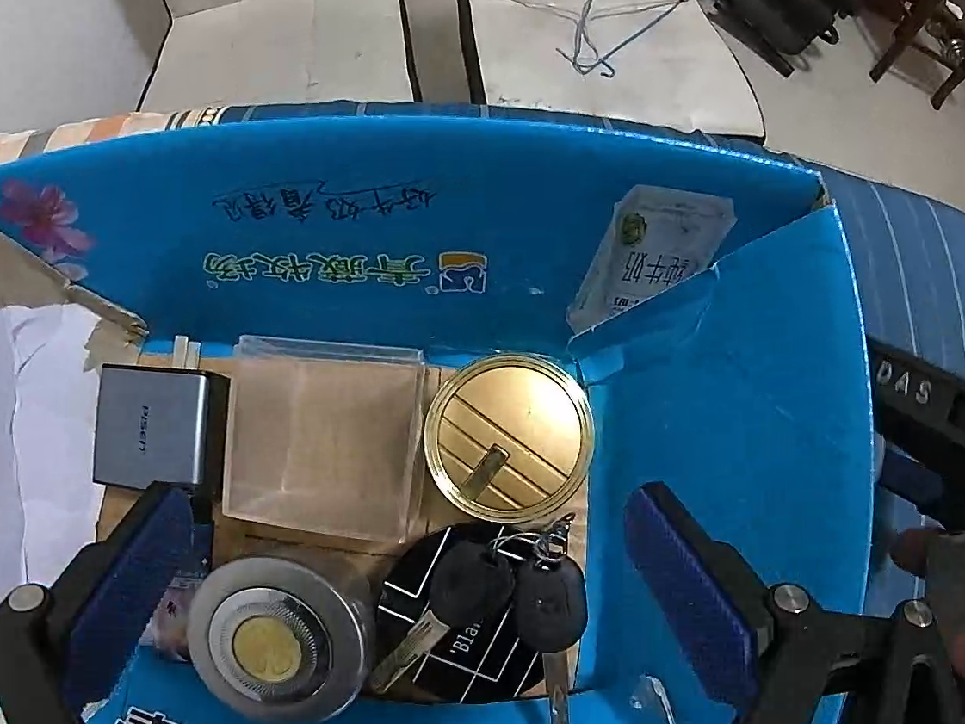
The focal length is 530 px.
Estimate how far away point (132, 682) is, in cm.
17.6
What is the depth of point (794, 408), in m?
0.124
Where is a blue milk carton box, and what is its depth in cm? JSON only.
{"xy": [746, 366], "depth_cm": 14.4}
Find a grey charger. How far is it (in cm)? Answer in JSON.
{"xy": [157, 430], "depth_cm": 19.8}
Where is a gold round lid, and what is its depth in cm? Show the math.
Position in the image: (510, 435)
Endpoints: (423, 439), (593, 439)
Span in pixels = 593 - 423 = 170 px
Real span ≈ 6.3 cm
Depth = focal length * real span / span in pixels = 530 * 6.3 / 170 = 19.6 cm
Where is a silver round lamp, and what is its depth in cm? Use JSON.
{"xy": [277, 641], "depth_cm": 15.3}
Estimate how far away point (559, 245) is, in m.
0.162
